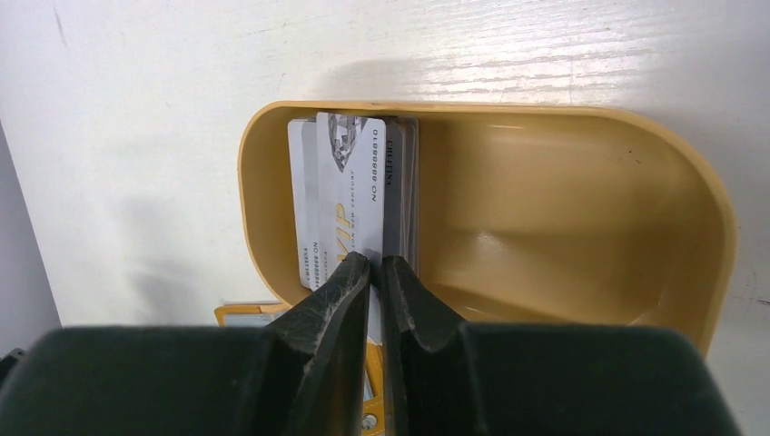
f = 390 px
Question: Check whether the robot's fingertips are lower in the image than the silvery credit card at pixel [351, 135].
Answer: yes

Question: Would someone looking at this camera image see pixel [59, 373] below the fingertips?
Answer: yes

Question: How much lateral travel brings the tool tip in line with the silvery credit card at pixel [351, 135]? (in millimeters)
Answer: 9 millimeters to the left

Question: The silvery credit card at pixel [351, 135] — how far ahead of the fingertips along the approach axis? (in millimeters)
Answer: 36 millimeters

